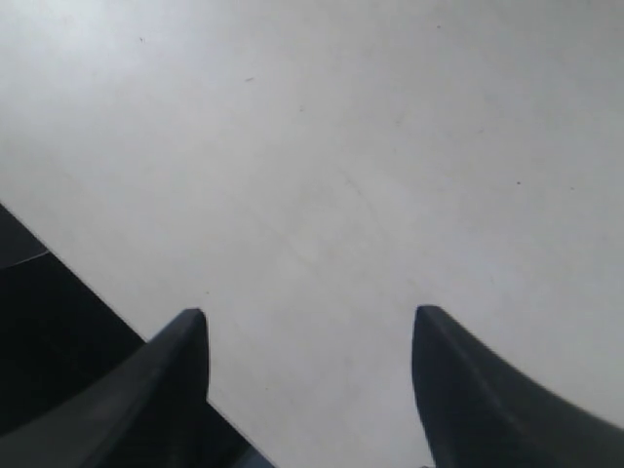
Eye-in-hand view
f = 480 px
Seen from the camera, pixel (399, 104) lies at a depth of 30.4 centimeters.
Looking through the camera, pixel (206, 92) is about 31.3 centimeters away.
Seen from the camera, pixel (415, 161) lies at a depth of 29.7 centimeters.
